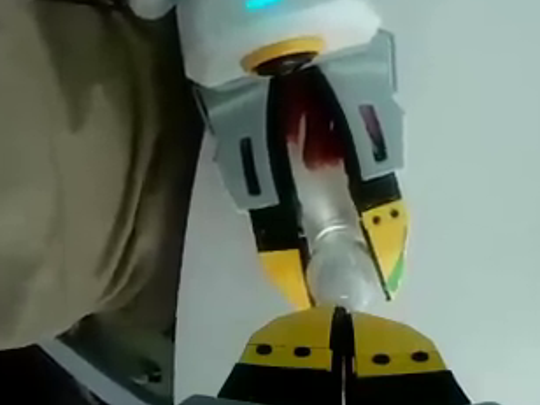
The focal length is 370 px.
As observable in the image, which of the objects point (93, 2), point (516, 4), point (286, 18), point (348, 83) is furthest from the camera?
point (93, 2)

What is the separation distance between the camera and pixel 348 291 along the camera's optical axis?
153mm

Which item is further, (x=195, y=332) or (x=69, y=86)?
(x=195, y=332)

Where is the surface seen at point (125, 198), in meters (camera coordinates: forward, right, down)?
(0.262, -0.108, 0.001)

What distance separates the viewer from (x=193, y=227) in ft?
0.812

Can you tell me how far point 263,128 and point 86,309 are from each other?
0.224m

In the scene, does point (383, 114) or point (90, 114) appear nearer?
point (383, 114)

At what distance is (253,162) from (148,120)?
0.136 m

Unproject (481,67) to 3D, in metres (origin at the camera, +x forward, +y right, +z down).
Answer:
(0.204, 0.138, -0.087)

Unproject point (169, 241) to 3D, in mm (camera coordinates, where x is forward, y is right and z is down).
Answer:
(283, -79, 32)

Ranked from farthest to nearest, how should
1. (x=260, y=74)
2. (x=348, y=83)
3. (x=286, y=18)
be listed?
(x=348, y=83) > (x=260, y=74) > (x=286, y=18)

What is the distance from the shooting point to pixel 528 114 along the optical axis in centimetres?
20.2

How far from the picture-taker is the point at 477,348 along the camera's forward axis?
0.746ft

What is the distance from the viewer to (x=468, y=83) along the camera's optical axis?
0.680ft

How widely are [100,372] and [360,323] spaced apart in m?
0.369

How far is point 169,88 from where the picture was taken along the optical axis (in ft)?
0.924

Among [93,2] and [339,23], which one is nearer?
[339,23]

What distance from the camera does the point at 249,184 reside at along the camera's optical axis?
17.4 centimetres

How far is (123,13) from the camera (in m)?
0.266

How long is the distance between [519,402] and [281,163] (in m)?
0.276

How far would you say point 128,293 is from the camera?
0.298 metres

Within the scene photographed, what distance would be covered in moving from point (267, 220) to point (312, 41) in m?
0.094
